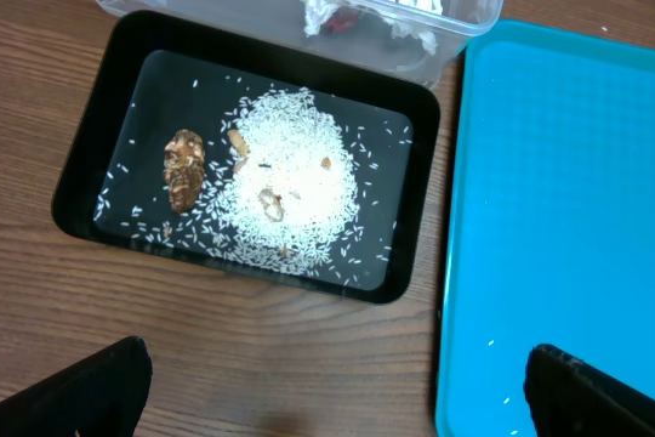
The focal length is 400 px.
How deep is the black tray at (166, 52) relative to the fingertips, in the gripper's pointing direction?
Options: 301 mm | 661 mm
301 mm
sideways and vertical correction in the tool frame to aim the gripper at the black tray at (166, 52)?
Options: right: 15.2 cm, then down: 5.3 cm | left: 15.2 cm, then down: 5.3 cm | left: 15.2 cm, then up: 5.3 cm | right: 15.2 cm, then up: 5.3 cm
left: 15.2 cm, then up: 5.3 cm
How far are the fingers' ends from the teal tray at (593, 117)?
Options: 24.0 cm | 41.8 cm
41.8 cm
